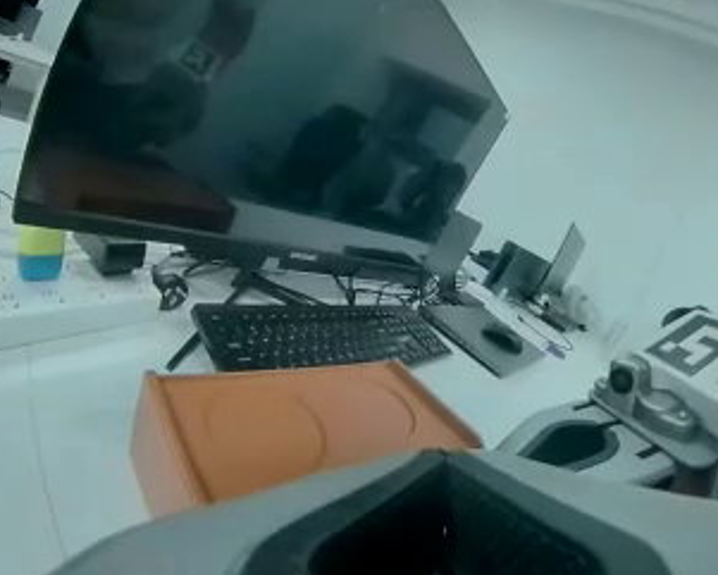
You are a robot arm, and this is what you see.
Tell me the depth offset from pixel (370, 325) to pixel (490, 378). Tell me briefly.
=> 0.090m farther.
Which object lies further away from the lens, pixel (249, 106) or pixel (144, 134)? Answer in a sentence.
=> Pixel (249, 106) is deeper.
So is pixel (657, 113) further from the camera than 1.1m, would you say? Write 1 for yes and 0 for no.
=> 1
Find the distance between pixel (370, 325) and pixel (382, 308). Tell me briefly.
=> Somewhere around 0.085m.
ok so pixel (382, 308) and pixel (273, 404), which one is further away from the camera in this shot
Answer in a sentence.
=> The more distant is pixel (382, 308).
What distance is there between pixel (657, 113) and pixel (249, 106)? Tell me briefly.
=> Close to 2.738m.
